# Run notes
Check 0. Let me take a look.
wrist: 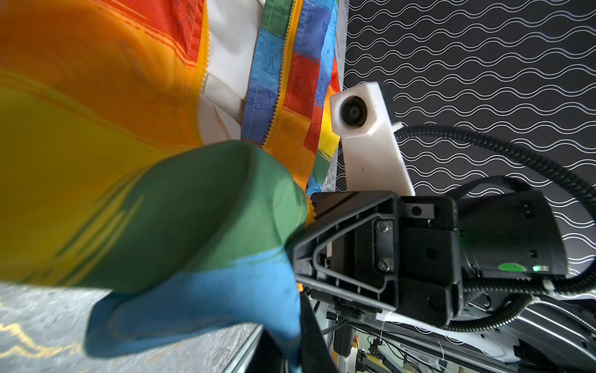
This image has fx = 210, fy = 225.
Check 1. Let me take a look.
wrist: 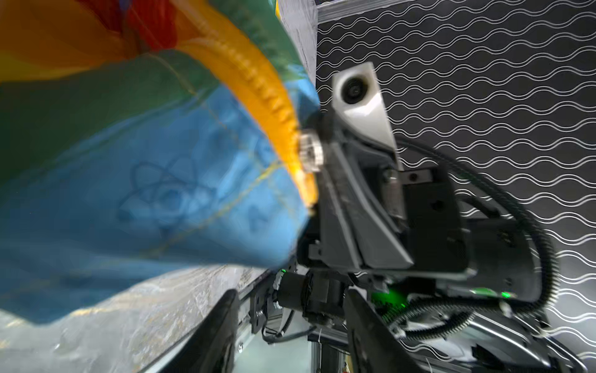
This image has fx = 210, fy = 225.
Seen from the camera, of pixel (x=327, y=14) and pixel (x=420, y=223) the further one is pixel (x=327, y=14).
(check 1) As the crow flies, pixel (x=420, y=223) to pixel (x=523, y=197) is 25 inches.
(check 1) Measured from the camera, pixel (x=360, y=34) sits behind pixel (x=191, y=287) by 18 inches.
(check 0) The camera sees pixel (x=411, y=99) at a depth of 24 inches.
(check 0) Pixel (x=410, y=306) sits 5 inches from the camera.
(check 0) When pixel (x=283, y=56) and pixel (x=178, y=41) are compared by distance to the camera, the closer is pixel (x=178, y=41).
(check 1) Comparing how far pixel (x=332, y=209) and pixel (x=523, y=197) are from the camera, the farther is pixel (x=523, y=197).
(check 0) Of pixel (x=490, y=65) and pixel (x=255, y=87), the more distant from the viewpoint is pixel (x=490, y=65).
